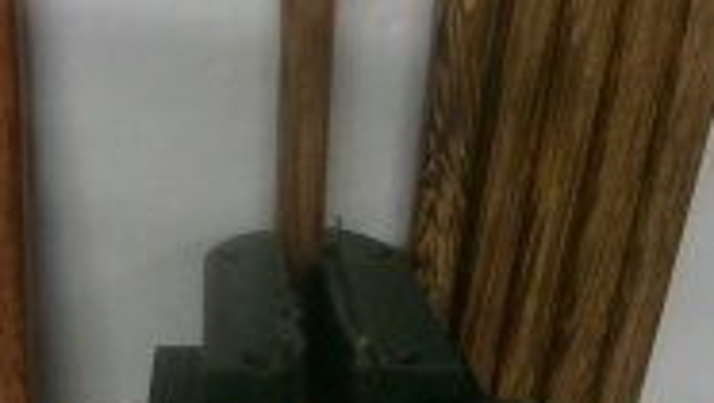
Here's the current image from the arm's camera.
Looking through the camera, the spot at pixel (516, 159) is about 0.11 metres away.
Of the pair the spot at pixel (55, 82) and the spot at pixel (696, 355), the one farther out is the spot at pixel (696, 355).
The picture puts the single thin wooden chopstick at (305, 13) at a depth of 0.10 metres.
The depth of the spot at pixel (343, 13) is 0.10 metres.
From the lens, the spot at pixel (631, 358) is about 0.11 metres away.
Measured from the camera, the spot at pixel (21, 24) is 0.09 metres away.
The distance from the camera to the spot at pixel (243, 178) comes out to 0.10 metres.
